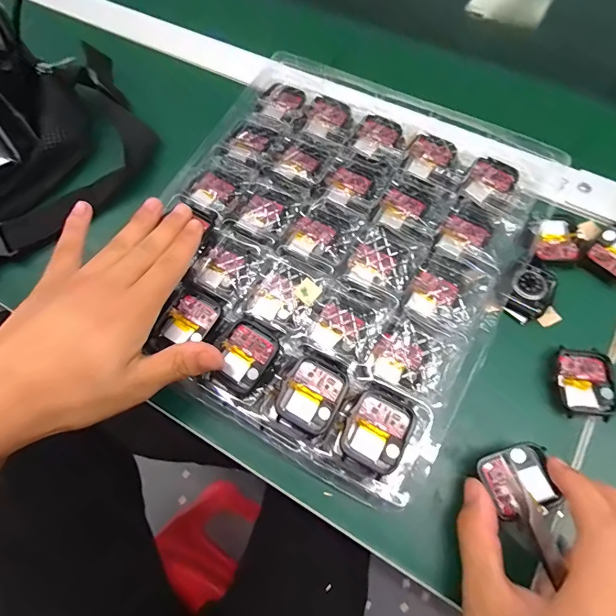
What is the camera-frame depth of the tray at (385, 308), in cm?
29.0
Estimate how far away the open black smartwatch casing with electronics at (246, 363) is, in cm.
25.9
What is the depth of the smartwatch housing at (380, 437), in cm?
23.5
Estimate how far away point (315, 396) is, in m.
0.240
